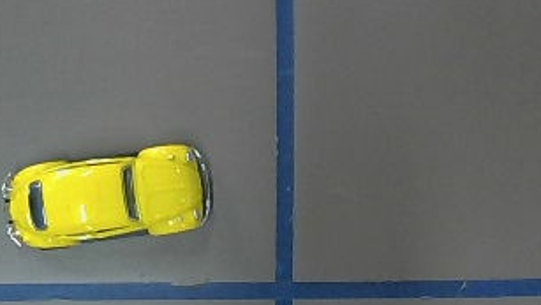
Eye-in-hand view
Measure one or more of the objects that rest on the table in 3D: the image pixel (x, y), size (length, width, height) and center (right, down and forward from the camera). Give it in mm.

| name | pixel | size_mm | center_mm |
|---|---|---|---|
| yellow toy car | [157, 189] | [112, 46, 30] | [-89, 25, 441] |

